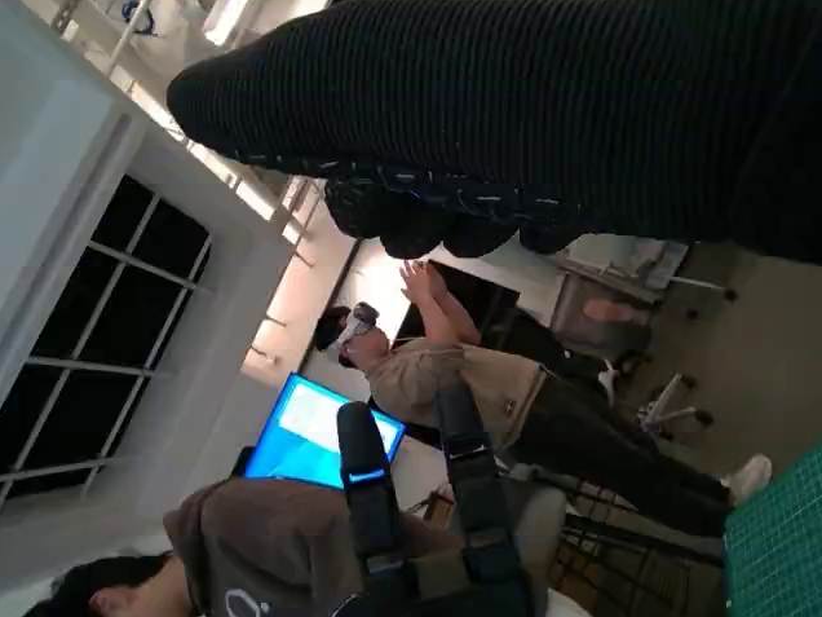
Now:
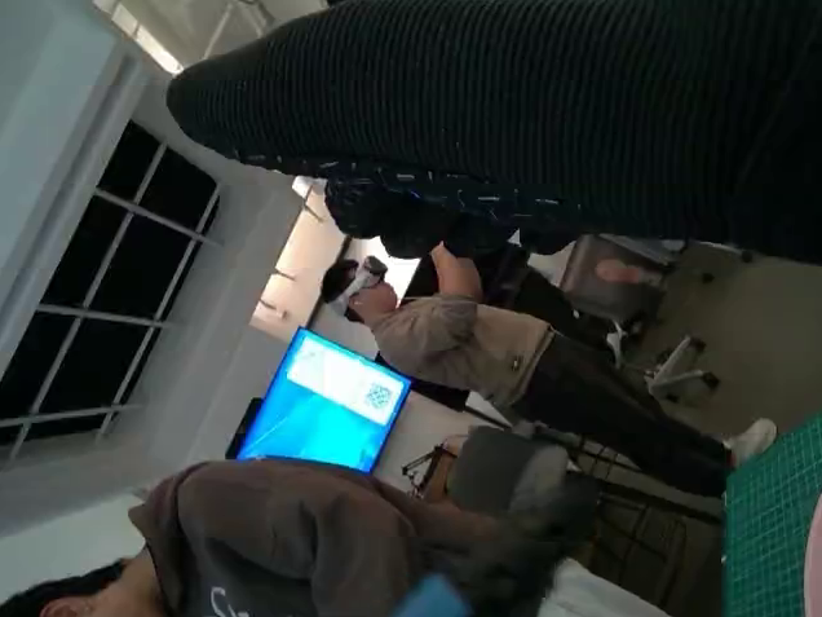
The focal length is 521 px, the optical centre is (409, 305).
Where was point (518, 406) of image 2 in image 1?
[514, 449]
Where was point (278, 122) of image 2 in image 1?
on the gripper
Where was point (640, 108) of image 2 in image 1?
on the gripper
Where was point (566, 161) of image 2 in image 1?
on the gripper
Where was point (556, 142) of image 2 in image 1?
on the gripper
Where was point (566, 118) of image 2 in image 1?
on the gripper
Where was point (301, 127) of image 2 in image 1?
on the gripper
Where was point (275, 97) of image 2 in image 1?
on the gripper
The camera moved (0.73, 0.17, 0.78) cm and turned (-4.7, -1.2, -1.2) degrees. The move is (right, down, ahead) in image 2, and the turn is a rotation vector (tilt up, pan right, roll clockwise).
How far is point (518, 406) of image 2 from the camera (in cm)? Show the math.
Same point in image 1: (514, 449)
Lens distortion: small
With the camera's turn undone = (514, 449) rotated by (4.7, 1.2, 1.2) degrees = (521, 407)
Shift in x = 521 − 518 = 3 px, too small to triangulate
Estimated depth ≈ 144.6 cm
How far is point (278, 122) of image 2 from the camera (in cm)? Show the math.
Same point in image 1: it moves with the camera, so can't triangulate
Estimated depth ≈ 8.2 cm
